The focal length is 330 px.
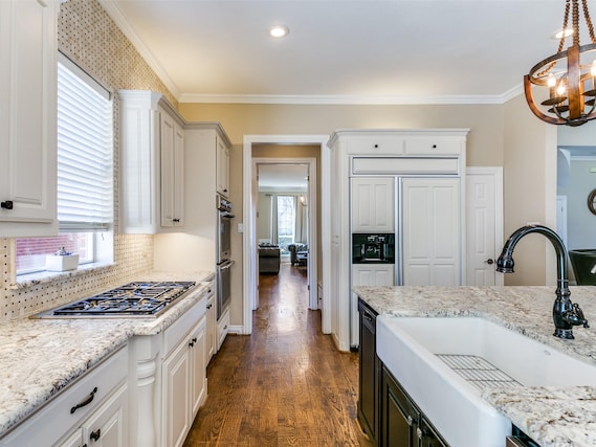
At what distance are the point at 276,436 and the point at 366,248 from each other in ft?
6.38

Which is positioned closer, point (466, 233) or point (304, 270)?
point (466, 233)

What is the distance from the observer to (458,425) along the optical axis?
89 cm

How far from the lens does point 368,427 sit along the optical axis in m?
1.86

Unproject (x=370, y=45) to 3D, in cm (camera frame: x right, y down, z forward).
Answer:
(62, -153, 282)

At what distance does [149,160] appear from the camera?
2297 millimetres

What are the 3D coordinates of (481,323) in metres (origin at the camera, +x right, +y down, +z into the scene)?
(0.86, 0.47, 1.57)

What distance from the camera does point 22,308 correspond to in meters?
1.42

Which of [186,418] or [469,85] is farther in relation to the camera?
[469,85]

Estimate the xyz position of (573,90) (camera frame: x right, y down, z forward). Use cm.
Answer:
(139, -67, 170)

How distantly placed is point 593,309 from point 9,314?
104 inches

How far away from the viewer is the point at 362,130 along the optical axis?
3.42 meters

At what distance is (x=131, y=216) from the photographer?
7.46 feet

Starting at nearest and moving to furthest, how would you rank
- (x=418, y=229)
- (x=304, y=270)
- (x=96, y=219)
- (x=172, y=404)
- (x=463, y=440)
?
1. (x=463, y=440)
2. (x=172, y=404)
3. (x=96, y=219)
4. (x=418, y=229)
5. (x=304, y=270)

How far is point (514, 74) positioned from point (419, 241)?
197 centimetres

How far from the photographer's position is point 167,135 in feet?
8.38

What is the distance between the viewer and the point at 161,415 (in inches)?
59.2

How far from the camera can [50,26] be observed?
1.21m

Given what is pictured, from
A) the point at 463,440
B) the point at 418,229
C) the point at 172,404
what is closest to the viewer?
the point at 463,440

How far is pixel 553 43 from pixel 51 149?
3.73 meters

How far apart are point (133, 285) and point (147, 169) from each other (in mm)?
820

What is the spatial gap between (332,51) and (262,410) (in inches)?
117

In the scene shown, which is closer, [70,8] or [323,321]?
[70,8]
